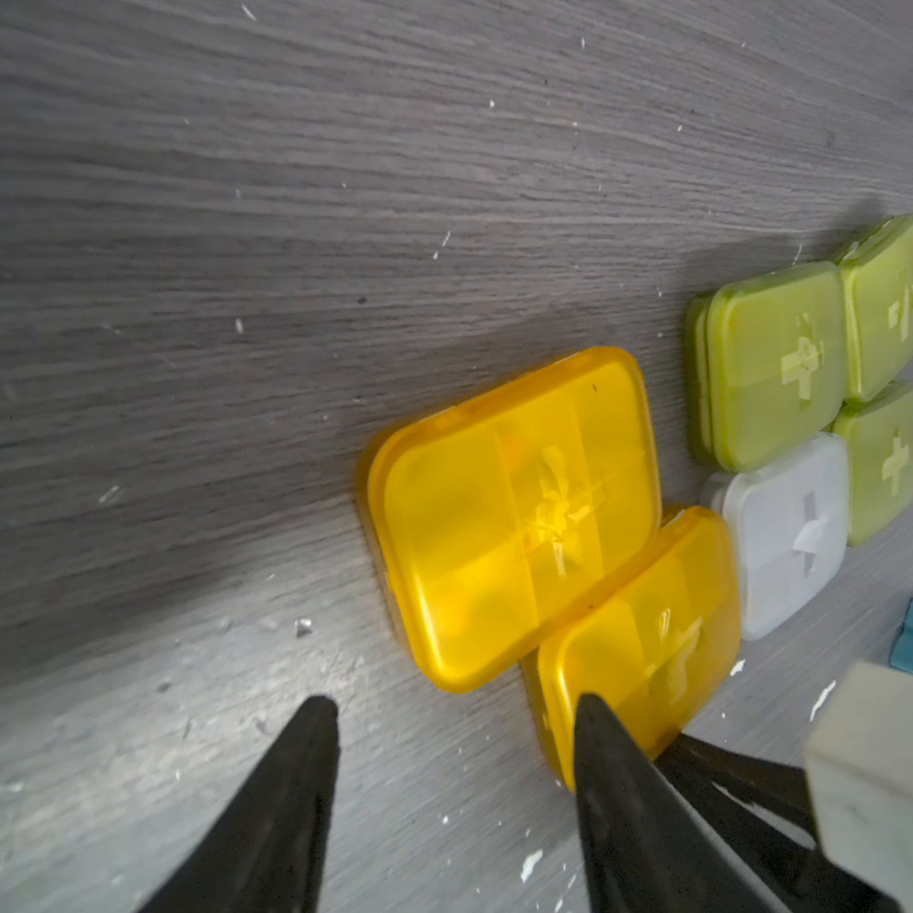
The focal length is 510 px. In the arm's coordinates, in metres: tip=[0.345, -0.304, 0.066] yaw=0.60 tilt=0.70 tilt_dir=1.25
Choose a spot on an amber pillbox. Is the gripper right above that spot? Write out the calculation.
Amber pillbox: at (513, 513)
Going straight down, the gripper lands at: (342, 633)
Offset right in the picture ≈ 0.041 m
Offset up in the picture ≈ 0.029 m
Picture right, in the arm's axes = (cos(yaw), sin(yaw)) = (cos(0.60), sin(0.60)) = (0.825, 0.565)
Picture up, in the arm's axes = (-sin(yaw), cos(yaw)) = (-0.565, 0.825)
Move = offset right × picture right + offset up × picture up = 0.041 × (0.825, 0.565) + 0.029 × (-0.565, 0.825) = (0.017, 0.047) m
New position = tip + move = (0.345, -0.304) + (0.017, 0.047) = (0.362, -0.257) m
Distance to move = √(0.017² + 0.047²) = 0.050 m
Lined up (within 0.02 m)? 0.050 ≥ 0.02, so no
